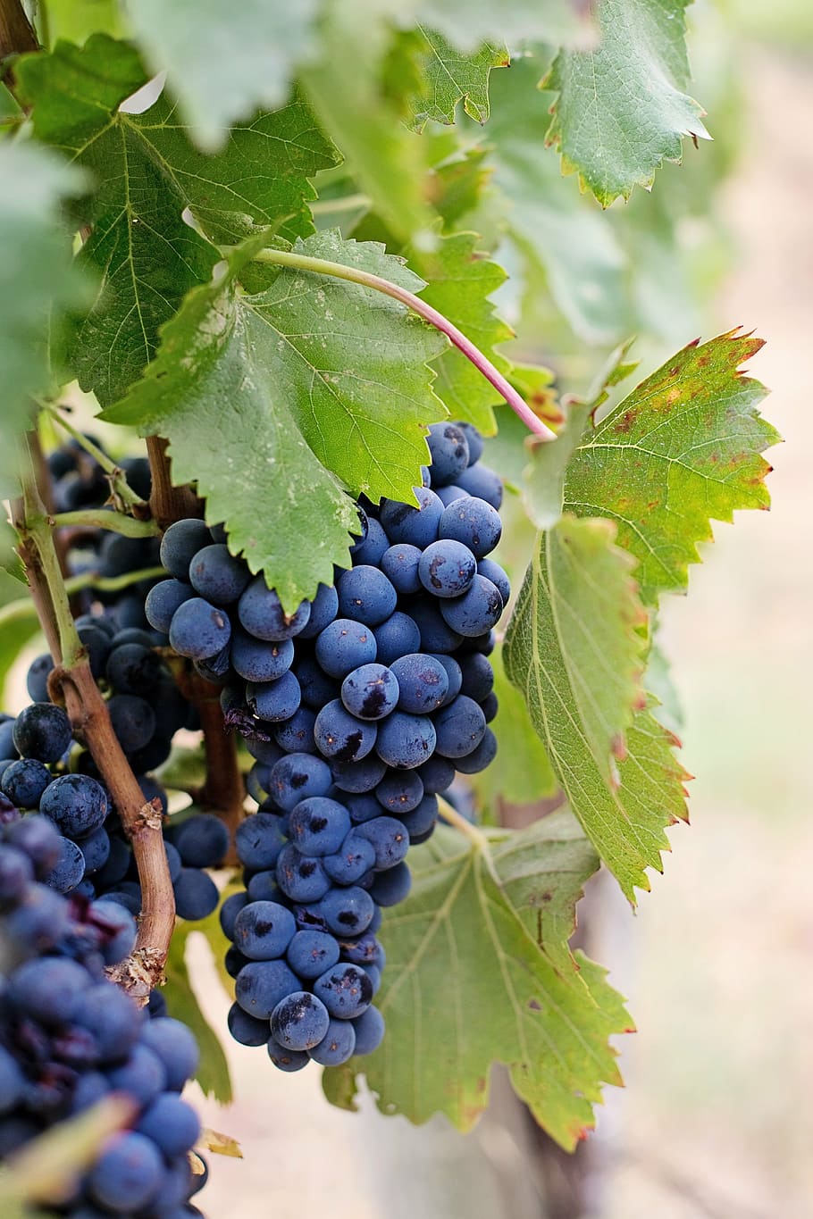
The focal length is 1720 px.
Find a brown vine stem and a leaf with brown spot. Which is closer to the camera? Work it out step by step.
Brown vine stem: at (97, 742), depth ≈ 44.5 cm
Leaf with brown spot: at (492, 984), depth ≈ 52.9 cm
Depths: 44.5 < 52.9
Closer: brown vine stem
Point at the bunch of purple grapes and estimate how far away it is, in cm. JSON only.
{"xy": [341, 735], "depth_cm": 43.6}
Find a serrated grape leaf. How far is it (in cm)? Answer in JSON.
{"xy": [595, 695], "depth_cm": 40.9}
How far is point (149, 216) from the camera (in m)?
0.424
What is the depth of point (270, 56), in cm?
32.3
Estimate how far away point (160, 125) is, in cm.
41.8
